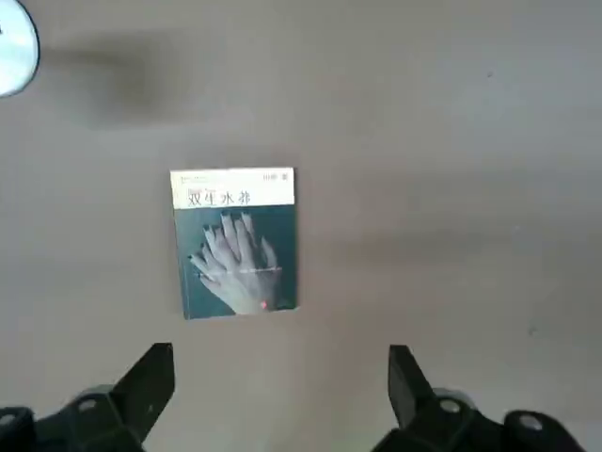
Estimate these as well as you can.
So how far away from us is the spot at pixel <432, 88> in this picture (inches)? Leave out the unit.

19.0

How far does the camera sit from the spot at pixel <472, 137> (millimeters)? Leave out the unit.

497

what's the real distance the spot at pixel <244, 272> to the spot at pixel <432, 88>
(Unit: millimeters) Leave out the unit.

360

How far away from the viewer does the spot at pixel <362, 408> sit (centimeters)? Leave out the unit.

59.6

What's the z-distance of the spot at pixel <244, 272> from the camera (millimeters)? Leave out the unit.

523

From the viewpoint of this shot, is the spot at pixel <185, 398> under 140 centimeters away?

yes

